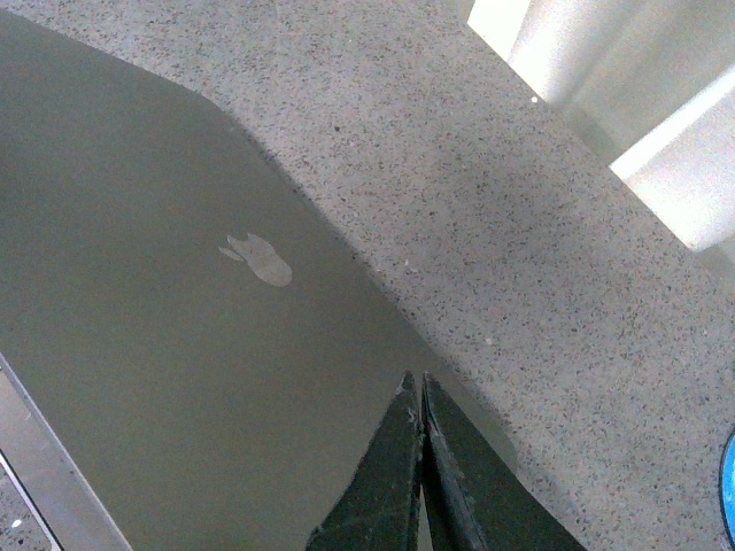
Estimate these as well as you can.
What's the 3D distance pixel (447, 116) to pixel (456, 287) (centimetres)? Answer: 14.0 cm.
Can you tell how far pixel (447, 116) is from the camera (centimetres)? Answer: 35.3 cm.
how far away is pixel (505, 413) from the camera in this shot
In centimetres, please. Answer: 28.2 cm.
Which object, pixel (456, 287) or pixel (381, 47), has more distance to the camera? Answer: Pixel (381, 47).
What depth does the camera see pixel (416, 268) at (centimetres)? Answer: 30.6 cm.
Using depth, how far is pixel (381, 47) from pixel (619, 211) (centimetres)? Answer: 22.7 cm.
